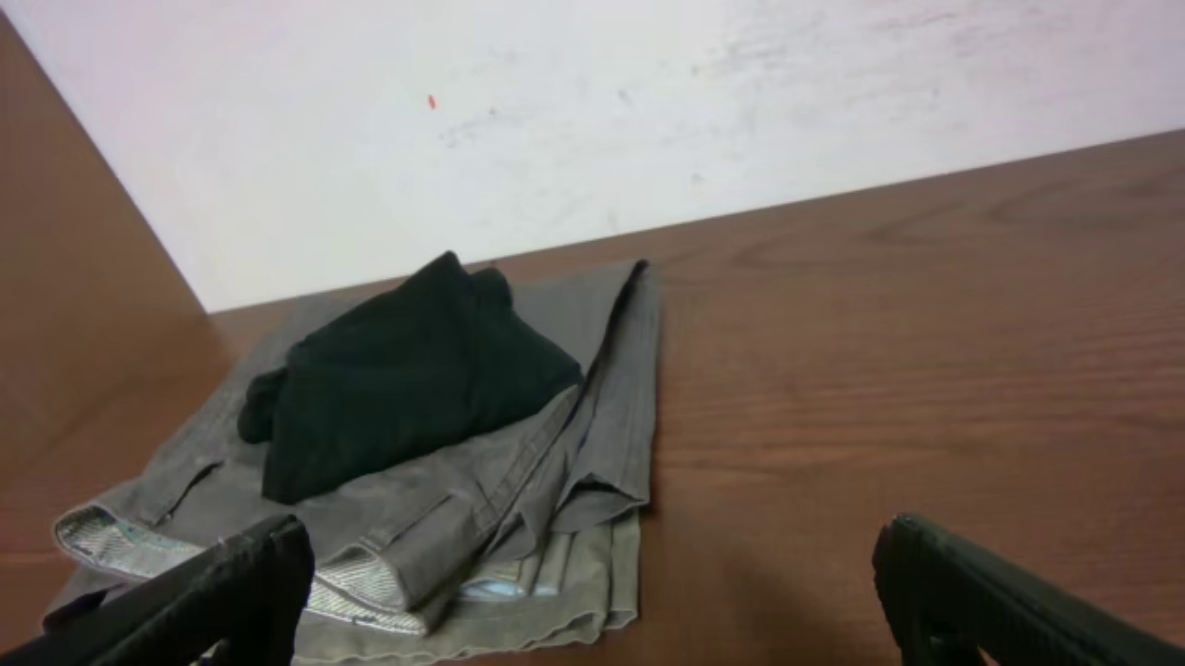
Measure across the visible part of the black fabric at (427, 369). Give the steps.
Real span ≈ 15.7 cm
Opposite edges: (265, 465), (517, 317)
Span in the image = √((517 - 265)² + (465 - 317)²) = 292 px
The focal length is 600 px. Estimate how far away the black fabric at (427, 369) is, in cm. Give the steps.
Depth = focal length · real span / span in the image = 600 · 15.7 / 292 = 32.3 cm
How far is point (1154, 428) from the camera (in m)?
0.281
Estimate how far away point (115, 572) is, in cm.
29.1
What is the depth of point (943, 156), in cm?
55.9
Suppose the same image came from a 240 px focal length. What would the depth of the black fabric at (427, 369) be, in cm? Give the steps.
Depth = focal length · real span / span in the image = 240 · 15.7 / 292 = 12.9 cm
